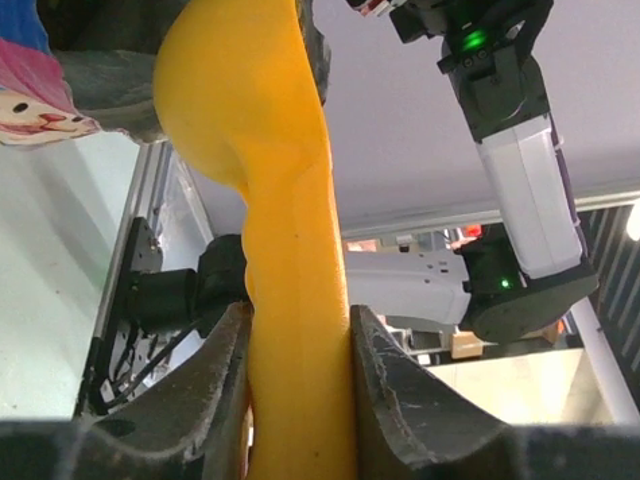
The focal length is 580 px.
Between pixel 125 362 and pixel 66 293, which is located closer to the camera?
pixel 66 293

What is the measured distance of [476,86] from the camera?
398mm

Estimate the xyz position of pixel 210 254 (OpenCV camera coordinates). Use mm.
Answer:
(-106, 14, 565)

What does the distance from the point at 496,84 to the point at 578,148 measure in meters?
0.542

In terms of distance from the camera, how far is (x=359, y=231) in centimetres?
93.4

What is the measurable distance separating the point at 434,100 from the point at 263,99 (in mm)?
692

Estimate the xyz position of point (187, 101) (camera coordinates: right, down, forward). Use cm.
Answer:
(-3.5, -3.6, 15.1)

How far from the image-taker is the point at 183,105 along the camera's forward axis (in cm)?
15.2

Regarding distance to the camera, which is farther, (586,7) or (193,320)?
(586,7)

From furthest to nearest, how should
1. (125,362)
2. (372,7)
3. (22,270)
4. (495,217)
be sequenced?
(495,217)
(125,362)
(22,270)
(372,7)

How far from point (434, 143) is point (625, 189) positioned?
1.055ft

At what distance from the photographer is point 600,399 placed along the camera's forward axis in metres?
3.766

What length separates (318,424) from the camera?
0.363 ft

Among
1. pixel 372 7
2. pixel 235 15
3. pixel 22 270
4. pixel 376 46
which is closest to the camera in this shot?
pixel 235 15

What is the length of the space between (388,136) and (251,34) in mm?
704

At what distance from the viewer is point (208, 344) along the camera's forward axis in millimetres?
110

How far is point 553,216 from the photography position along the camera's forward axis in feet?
1.616

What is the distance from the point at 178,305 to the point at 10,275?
17.8 centimetres

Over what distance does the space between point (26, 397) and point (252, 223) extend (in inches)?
13.60

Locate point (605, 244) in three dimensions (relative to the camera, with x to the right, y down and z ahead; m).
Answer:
(1.883, 0.030, 3.811)

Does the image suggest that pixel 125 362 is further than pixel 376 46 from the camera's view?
No

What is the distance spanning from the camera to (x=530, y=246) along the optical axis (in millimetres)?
515

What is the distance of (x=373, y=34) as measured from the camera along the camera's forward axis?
0.725m
